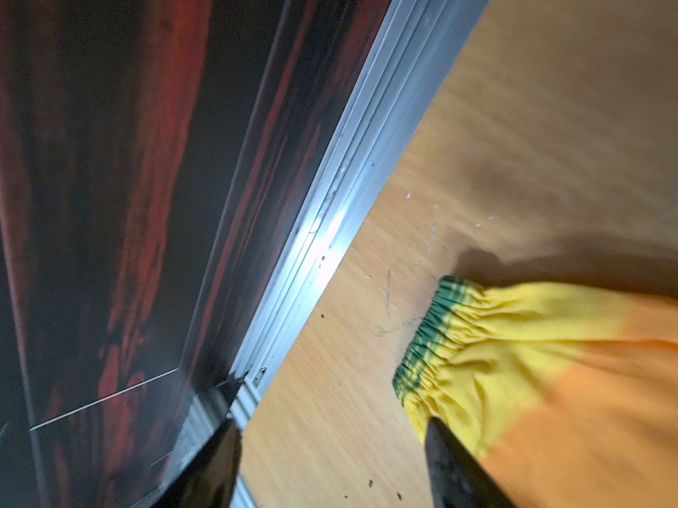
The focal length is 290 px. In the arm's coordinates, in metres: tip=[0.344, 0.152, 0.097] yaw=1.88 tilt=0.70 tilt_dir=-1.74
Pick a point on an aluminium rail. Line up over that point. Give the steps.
Aluminium rail: at (327, 218)
Spot straight below the gripper: (418, 337)
Error right in the picture ≈ -0.081 m
Error up in the picture ≈ 0.061 m
Picture right, in the arm's axes = (cos(yaw), sin(yaw)) = (cos(1.88), sin(1.88)) = (-0.304, 0.953)
Picture up, in the arm's axes = (-sin(yaw), cos(yaw)) = (-0.953, -0.304)
Move = error right × picture right + error up × picture up = -0.081 × (-0.304, 0.953) + 0.061 × (-0.953, -0.304) = (-0.034, -0.096) m
Goal = tip + move = (0.344, 0.152) + (-0.034, -0.096) = (0.310, 0.056) m
Length of the move = √((-0.034)² + (-0.096)²) = 0.102 m
Already lined up (within 0.02 m)? 0.102 ≥ 0.02, so no
